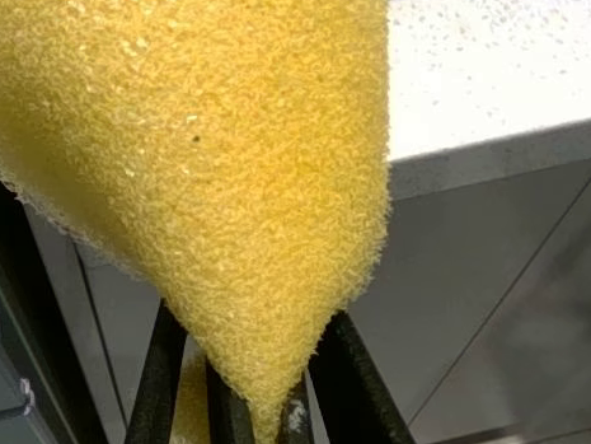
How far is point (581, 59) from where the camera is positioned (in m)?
0.45

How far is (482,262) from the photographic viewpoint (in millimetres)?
567

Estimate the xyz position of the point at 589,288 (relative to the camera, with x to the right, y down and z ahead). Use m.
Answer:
(0.224, 0.053, 0.673)

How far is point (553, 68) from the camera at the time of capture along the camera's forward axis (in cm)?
44.5

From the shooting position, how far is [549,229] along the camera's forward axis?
551mm

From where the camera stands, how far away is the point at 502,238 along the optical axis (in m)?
0.54

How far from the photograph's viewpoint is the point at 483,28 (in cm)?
45.6

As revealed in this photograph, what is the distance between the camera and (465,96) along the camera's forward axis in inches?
16.96

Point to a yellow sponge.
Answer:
(153,60)

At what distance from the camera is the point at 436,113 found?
0.42 m

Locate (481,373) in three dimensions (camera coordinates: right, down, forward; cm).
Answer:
(17.4, 14.5, 80.8)
